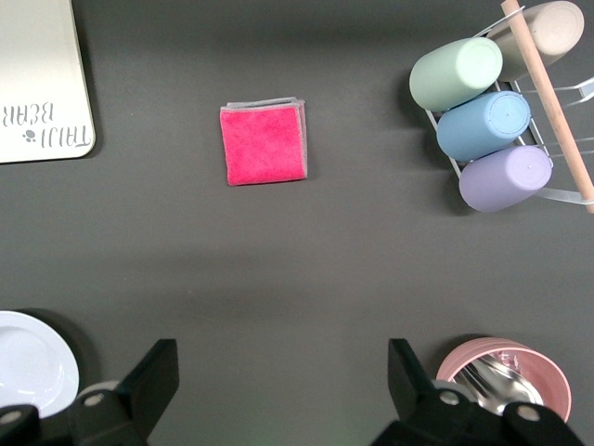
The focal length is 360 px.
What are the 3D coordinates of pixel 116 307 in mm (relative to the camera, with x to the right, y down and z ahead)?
(-317, 143, 616)

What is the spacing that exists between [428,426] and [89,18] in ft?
2.156

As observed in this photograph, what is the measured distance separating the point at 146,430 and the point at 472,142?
1.468ft

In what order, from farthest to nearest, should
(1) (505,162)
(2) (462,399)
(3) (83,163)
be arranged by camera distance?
(3) (83,163) → (1) (505,162) → (2) (462,399)

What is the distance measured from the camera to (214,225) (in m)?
0.582

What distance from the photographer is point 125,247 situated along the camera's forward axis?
594 millimetres

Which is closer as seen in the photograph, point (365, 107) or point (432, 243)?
point (365, 107)

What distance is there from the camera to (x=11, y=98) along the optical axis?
1.801 ft

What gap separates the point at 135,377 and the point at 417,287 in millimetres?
536

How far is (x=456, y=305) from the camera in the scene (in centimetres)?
59.6

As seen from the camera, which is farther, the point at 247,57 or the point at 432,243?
the point at 432,243

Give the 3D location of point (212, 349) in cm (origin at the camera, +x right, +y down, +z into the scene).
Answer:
(-15.4, 21.9, 62.6)

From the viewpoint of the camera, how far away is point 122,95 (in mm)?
545

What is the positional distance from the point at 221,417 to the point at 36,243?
1.447 ft

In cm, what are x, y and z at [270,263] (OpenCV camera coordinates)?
(-4.9, 6.4, 59.2)

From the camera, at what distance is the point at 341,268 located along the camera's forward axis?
0.590 meters

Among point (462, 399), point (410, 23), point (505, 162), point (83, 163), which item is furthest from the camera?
point (83, 163)

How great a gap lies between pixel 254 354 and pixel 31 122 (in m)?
0.520

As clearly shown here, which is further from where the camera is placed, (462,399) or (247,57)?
(247,57)

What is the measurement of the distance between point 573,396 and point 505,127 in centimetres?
52.0

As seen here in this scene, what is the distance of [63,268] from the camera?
60.5 cm

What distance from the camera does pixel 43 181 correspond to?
576 mm

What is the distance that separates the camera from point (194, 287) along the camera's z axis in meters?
0.604
